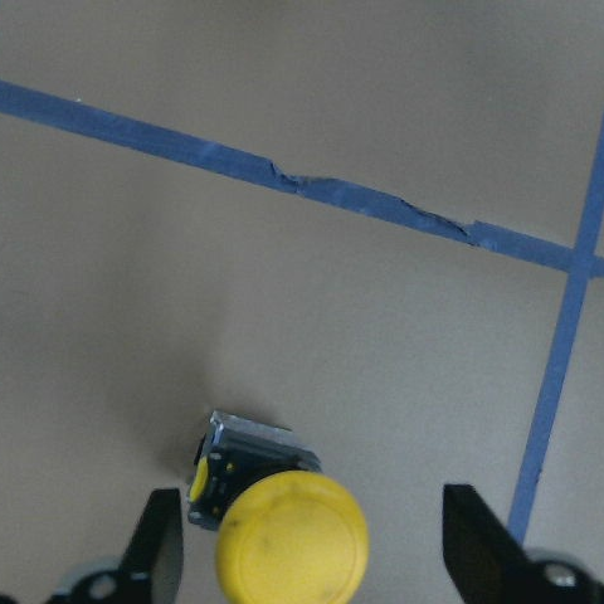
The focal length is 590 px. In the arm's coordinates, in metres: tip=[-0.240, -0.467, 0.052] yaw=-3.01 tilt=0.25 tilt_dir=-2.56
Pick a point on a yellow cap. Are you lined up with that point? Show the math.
Yellow cap: pixel (293, 534)
Going straight down, the gripper lands at: (309, 512)
Error right in the picture ≈ -0.011 m
Error up in the picture ≈ 0.003 m
Picture right, in the arm's axes = (cos(yaw), sin(yaw)) = (cos(-3.01), sin(-3.01)) = (-0.991, -0.131)
Picture up, in the arm's axes = (-sin(yaw), cos(yaw)) = (0.131, -0.991)
Move = error right × picture right + error up × picture up = -0.011 × (-0.991, -0.131) + 0.003 × (0.131, -0.991) = (0.011, -0.002) m
Goal = tip + move = (-0.240, -0.467) + (0.011, -0.002) = (-0.229, -0.469) m
Length of the move = √(0.011² + (-0.002)²) = 0.011 m
Lined up (within 0.02 m)? 0.011 < 0.02, so yes
